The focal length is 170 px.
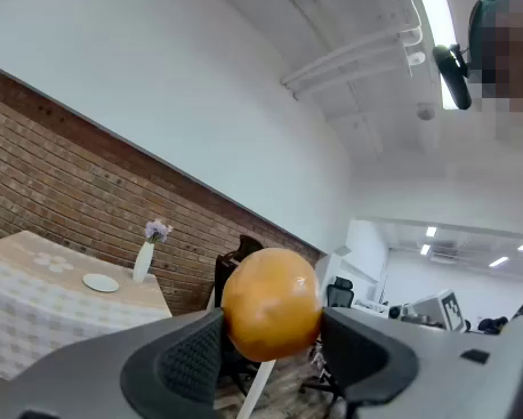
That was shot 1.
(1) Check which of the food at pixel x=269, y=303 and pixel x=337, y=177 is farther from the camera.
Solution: pixel x=337, y=177
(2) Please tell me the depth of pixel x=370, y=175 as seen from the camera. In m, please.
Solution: 2.52
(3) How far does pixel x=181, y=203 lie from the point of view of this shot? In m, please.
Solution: 1.22
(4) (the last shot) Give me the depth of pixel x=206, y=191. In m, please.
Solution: 1.34
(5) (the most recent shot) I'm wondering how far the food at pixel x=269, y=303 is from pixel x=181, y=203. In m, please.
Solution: 1.28
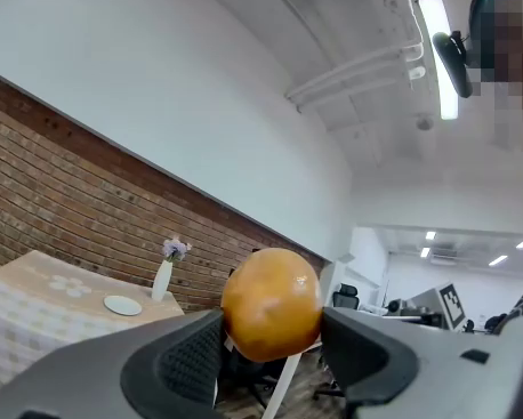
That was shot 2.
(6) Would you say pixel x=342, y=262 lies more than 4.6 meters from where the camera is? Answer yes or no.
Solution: No.
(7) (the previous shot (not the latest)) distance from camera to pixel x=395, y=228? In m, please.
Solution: 4.15
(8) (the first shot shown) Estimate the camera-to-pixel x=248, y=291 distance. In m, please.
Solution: 0.08
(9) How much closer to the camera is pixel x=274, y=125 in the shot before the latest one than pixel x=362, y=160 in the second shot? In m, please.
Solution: 1.01
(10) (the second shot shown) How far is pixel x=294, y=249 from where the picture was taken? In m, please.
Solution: 1.98
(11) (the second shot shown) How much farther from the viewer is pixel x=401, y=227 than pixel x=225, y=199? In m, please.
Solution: 0.77
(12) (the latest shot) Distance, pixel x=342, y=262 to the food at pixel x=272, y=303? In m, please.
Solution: 2.82
